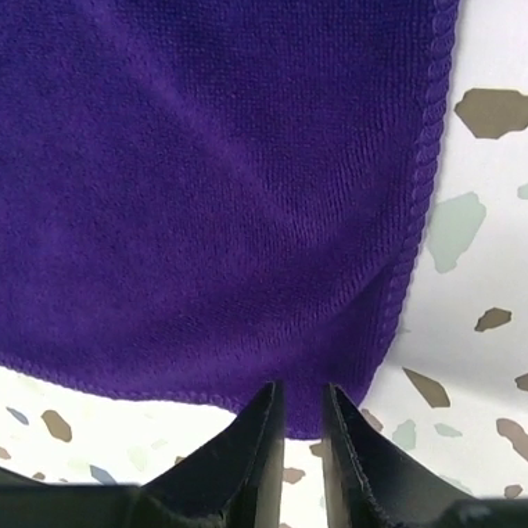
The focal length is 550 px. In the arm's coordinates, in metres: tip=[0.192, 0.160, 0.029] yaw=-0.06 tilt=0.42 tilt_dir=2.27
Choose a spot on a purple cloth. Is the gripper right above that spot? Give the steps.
Purple cloth: pixel (139, 196)
Going straight down, the gripper lands at: (320, 357)
Offset right in the picture: about -0.055 m
Offset up in the picture: about 0.044 m
Picture right, in the arm's axes = (cos(yaw), sin(yaw)) = (cos(-0.06), sin(-0.06)) = (0.998, -0.060)
Picture up, in the arm's axes = (-sin(yaw), cos(yaw)) = (0.060, 0.998)
Move = offset right * picture right + offset up * picture up = -0.055 * (0.998, -0.060) + 0.044 * (0.060, 0.998) = (-0.052, 0.047) m
Goal = tip + move = (0.192, 0.160) + (-0.052, 0.047) = (0.140, 0.207) m
Length of the move = sqrt((-0.052)^2 + 0.047^2) = 0.070 m
Lined up (within 0.02 m)? 0.070 >= 0.02, so no
